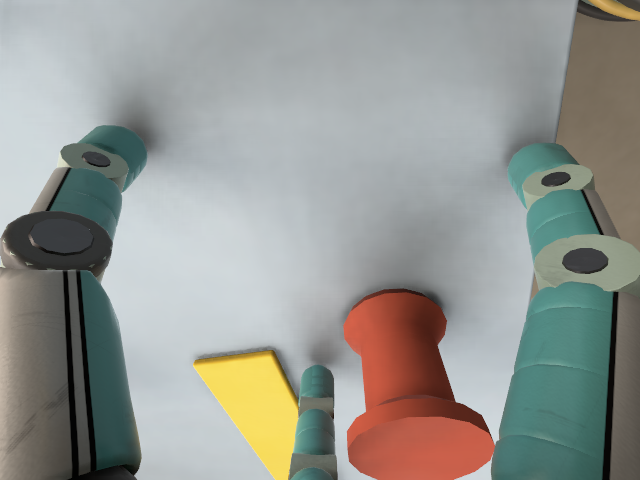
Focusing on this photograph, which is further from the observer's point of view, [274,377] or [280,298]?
[274,377]

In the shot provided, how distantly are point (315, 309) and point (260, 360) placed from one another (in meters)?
0.048

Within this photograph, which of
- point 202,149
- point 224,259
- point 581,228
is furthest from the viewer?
point 224,259

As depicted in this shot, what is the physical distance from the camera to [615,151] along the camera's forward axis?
88.1cm

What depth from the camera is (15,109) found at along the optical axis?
0.115m

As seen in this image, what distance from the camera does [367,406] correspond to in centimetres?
12.8

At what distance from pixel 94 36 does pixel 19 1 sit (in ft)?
0.070

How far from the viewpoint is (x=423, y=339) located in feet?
0.456

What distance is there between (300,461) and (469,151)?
13.1 cm

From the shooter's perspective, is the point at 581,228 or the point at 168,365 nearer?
the point at 581,228

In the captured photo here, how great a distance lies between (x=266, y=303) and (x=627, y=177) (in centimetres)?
119.7

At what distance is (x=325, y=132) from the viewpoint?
11.5cm

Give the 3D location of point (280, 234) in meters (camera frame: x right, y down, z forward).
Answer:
(-0.017, -0.002, 0.140)

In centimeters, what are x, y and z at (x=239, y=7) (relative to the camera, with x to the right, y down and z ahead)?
(-2.4, -6.9, 9.6)

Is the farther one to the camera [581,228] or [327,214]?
[327,214]

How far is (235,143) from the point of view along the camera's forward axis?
11.9cm

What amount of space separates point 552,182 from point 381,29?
67 mm

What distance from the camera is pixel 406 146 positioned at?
117 millimetres

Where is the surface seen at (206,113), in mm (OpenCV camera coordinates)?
(-40, -44, 113)

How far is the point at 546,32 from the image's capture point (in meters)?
0.097

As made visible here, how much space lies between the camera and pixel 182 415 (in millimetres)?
227

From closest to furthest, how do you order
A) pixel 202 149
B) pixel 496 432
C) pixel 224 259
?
pixel 202 149 → pixel 224 259 → pixel 496 432

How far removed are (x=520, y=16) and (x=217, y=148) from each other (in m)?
0.105
